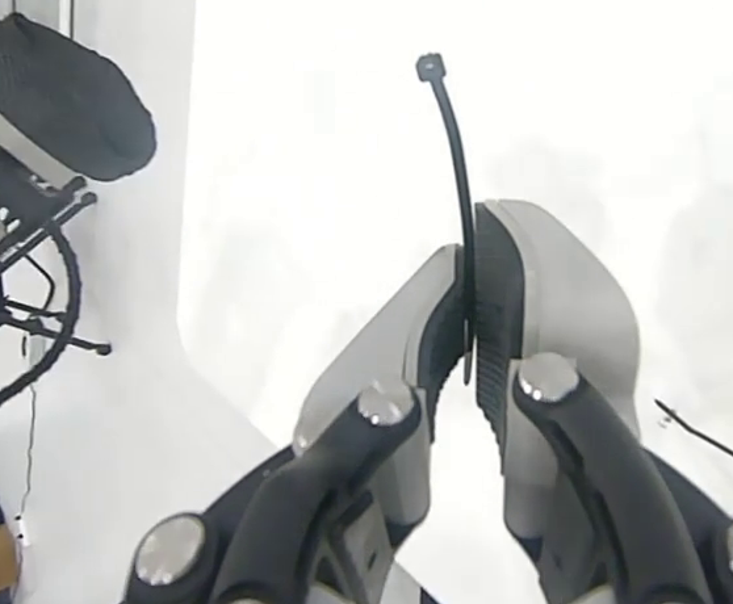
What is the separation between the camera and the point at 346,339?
0.43 meters

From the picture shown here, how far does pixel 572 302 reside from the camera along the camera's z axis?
0.09m

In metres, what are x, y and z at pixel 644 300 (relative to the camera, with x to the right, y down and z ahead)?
(0.133, -0.001, 0.262)

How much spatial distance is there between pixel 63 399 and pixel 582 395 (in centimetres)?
363.0

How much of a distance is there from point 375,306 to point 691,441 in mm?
214

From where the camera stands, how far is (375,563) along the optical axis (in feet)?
0.31

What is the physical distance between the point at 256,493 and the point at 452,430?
11.87 inches

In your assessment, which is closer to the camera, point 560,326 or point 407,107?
point 560,326

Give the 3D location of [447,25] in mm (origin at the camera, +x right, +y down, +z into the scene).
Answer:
(48, -161, 319)

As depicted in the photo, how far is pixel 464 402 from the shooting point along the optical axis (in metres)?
0.36

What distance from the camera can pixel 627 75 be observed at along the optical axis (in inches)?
9.71

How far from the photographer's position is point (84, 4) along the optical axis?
236.8 centimetres

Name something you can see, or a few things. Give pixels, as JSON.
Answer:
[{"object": "black zip tie", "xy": [451, 139]}]

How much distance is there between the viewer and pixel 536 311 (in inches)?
3.77

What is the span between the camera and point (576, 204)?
0.917 feet

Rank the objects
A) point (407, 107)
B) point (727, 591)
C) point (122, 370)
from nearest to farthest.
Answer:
point (727, 591)
point (407, 107)
point (122, 370)

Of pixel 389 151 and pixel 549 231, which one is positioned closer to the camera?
pixel 549 231
